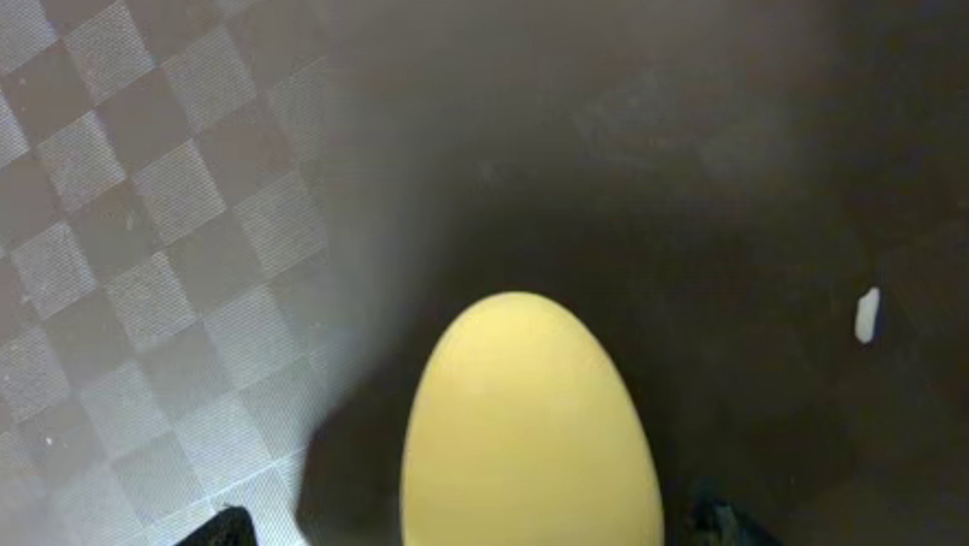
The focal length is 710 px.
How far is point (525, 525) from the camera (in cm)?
9.1
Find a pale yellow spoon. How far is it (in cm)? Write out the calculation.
Pixel: (533, 498)
Edges: (402, 498), (658, 498)
Span in pixels = 658 - 402 = 256 px
Actual span: about 3.4 cm
Distance = focal length * actual span / span in pixels = 710 * 3.4 / 256 = 9.4 cm
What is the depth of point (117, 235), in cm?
11.1
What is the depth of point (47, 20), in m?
0.11
